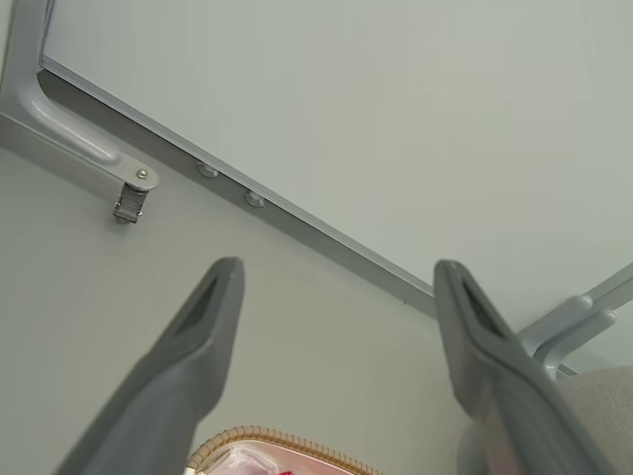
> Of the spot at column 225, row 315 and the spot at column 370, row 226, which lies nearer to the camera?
spot at column 225, row 315
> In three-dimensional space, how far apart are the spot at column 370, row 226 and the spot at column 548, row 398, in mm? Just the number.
768
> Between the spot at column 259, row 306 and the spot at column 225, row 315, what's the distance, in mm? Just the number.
663
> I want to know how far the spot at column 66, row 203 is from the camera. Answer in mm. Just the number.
695
